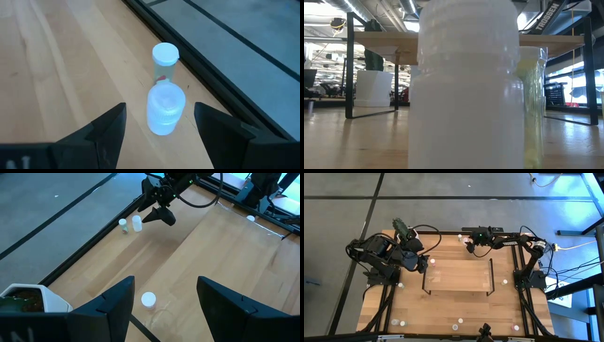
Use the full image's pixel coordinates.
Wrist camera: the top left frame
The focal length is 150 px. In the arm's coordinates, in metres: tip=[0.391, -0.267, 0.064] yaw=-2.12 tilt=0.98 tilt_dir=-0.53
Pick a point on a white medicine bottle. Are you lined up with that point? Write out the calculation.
White medicine bottle: at (166, 114)
Where the gripper would land if lowered vertically: (162, 123)
Offset right in the image ≈ 0.003 m
Offset up in the image ≈ 0.003 m
Image right, in the arm's axes = (cos(yaw), sin(yaw)) = (cos(-2.12), sin(-2.12)) = (-0.522, -0.853)
Image up, in the arm's axes = (-sin(yaw), cos(yaw)) = (0.853, -0.522)
Move = offset right · image right + offset up · image up = 0.003 · (-0.522, -0.853) + 0.003 · (0.853, -0.522) = (0.001, -0.004) m
Goal = tip + move = (0.391, -0.267) + (0.001, -0.004) = (0.392, -0.271) m
Length of the move = √(0.001² + (-0.004)²) = 0.004 m
Lined up (within 0.02 m)? 0.004 < 0.02, so yes
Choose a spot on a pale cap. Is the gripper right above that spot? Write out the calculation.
Pale cap: at (165, 63)
Where the gripper would land if lowered vertically: (162, 123)
Offset right in the image ≈ 0.004 m
Offset up in the image ≈ 0.054 m
Image right, in the arm's axes = (cos(yaw), sin(yaw)) = (cos(-2.12), sin(-2.12)) = (-0.522, -0.853)
Image up, in the arm's axes = (-sin(yaw), cos(yaw)) = (0.853, -0.522)
Move = offset right · image right + offset up · image up = 0.004 · (-0.522, -0.853) + 0.054 · (0.853, -0.522) = (0.044, -0.032) m
Goal = tip + move = (0.391, -0.267) + (0.044, -0.032) = (0.435, -0.299) m
Length of the move = √(0.044² + (-0.032)²) = 0.054 m
Lined up (within 0.02 m)? 0.054 ≥ 0.02, so no
